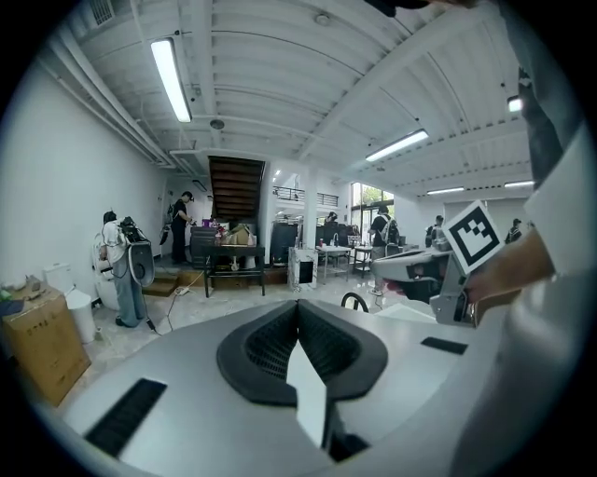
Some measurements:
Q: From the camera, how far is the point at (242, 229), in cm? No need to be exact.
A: Around 249 cm
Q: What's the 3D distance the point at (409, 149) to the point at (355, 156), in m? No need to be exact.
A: Around 1.17 m
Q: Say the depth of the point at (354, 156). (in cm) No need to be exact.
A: Around 274 cm
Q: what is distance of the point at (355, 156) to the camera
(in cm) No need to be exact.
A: Around 274 cm
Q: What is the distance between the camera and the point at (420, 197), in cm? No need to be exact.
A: Around 475 cm
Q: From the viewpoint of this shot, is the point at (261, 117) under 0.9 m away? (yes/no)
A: No
